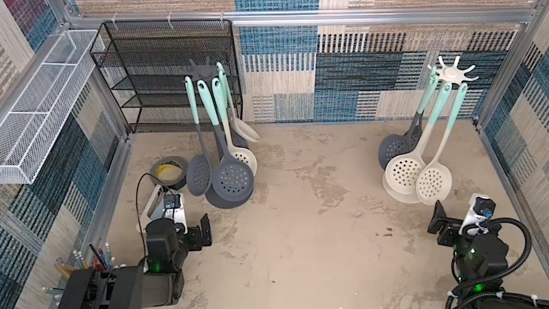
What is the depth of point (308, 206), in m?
1.038
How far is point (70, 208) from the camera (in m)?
0.966
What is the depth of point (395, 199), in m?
1.038
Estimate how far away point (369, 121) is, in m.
1.272
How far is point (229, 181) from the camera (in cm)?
92.0
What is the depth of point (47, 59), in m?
0.838
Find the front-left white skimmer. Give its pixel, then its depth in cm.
(242, 158), 95.5 cm
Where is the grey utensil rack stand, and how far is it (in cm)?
(205, 72), 76.2 cm
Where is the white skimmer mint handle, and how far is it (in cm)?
(246, 131), 106.5 cm
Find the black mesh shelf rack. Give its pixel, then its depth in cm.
(146, 62), 108.2 cm
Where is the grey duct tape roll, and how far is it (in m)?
(176, 186), 1.069 m
